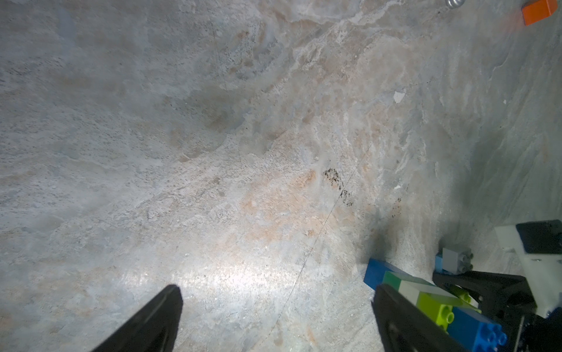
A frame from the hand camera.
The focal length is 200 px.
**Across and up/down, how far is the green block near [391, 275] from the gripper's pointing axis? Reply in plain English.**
It's 5.0 in right and 4.0 in down.

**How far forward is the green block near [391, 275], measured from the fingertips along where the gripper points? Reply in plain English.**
3.5 in in the pointing direction.

